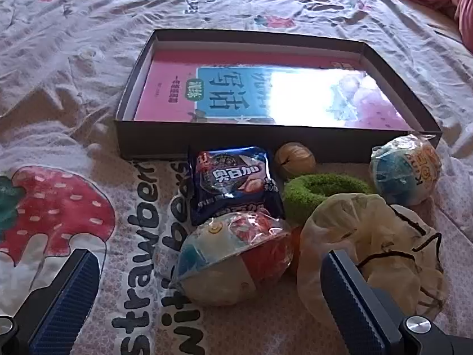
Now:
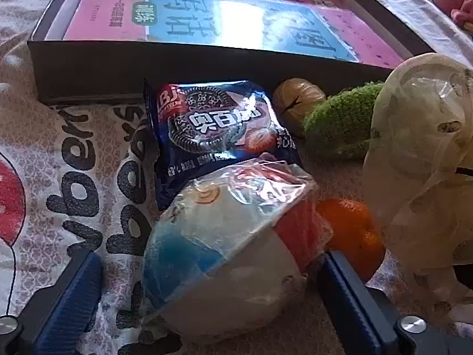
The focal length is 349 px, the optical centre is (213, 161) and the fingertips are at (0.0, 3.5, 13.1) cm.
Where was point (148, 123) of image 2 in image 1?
[190, 174]
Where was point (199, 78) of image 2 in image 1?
[225, 145]
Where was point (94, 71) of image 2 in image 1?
[158, 140]
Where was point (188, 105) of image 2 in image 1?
[213, 165]
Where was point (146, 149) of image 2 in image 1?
[188, 190]
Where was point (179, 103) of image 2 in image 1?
[207, 164]
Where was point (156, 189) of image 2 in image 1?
[191, 214]
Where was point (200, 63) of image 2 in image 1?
[228, 134]
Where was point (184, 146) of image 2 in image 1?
[208, 189]
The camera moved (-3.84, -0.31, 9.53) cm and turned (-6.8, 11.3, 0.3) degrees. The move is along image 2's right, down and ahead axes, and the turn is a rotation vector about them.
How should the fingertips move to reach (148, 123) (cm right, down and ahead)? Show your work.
Match in image 1: (190, 174)
Lens distortion: small
With the camera's turn undone = (190, 174) rotated by (6.8, -11.3, -0.3) degrees = (119, 132)
Parallax in x = 119 − 148 = -29 px
Pixels from centre = 119 − 213 = -94 px
Depth = (focal length × move right − pixels from centre × move ahead) ÷ parallax = (349 × (-3.84) − (-94) × 9.53) ÷ (-29) = (-1340.16 − (-895.82)) ÷ (-29) = -444.34 ÷ (-29) = 15.3 cm
Right of the camera = (x − centre x) × depth ÷ focal length = (148 − 213) × 15.3 ÷ 349 = -2.8 cm
Down from the camera = (y − centre y) × depth ÷ focal length = (123 − 161) × 15.3 ÷ 349 = -1.7 cm
From the fingertips = (right, down, depth) − fingertips = (-2.8, -1.7, 15.3) − (0.0, 3.5, 13.1) = (-2.8, -5.2, 2.2) cm
Between the fingers? no
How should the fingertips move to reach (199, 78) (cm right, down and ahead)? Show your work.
Match in image 1: (225, 145)
Lens distortion: small
With the camera's turn undone = (225, 145) rotated by (6.8, -11.3, -0.3) degrees = (155, 103)
Parallax in x = 155 − 199 = -44 px
Pixels from centre = 155 − 213 = -58 px
Depth = (focal length × move right − pixels from centre × move ahead) ÷ parallax = (349 × (-3.84) − (-58) × 9.53) ÷ (-44) = (-1340.16 − (-552.74)) ÷ (-44) = -787.42 ÷ (-44) = 17.9 cm
Right of the camera = (x − centre x) × depth ÷ focal length = (199 − 213) × 17.9 ÷ 349 = -0.7 cm
Down from the camera = (y − centre y) × depth ÷ focal length = (78 − 161) × 17.9 ÷ 349 = -4.3 cm
From the fingertips = (right, down, depth) − fingertips = (-0.7, -4.3, 17.9) − (0.0, 3.5, 13.1) = (-0.7, -7.8, 4.8) cm
Between the fingers? no
